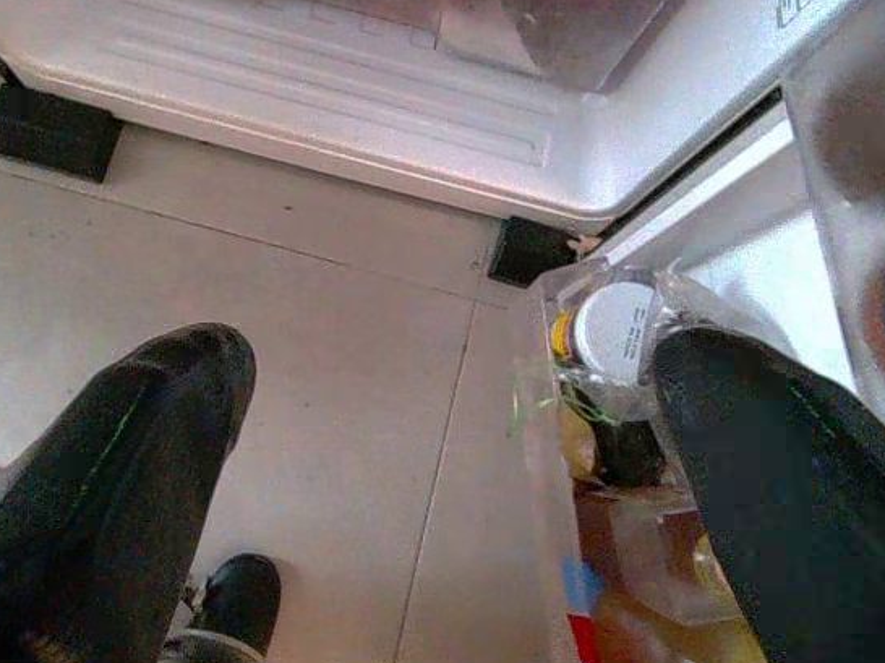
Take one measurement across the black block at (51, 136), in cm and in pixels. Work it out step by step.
Physical size ≈ 7.0 cm
Endpoints: (43, 166), (62, 99)
Size in pixels = √((62 − 43)² + (166 − 99)²) = 70 px
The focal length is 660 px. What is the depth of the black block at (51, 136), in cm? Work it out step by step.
Distance from the camera = focal length × physical size ÷ size in pixels = 660 × 7.0 ÷ 70 = 66.0 cm
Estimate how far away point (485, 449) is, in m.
0.656
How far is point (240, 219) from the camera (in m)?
0.681
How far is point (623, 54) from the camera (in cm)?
57.1
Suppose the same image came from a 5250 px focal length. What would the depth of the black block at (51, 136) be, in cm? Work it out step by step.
Distance from the camera = focal length × physical size ÷ size in pixels = 5250 × 7.0 ÷ 70 = 525.0 cm
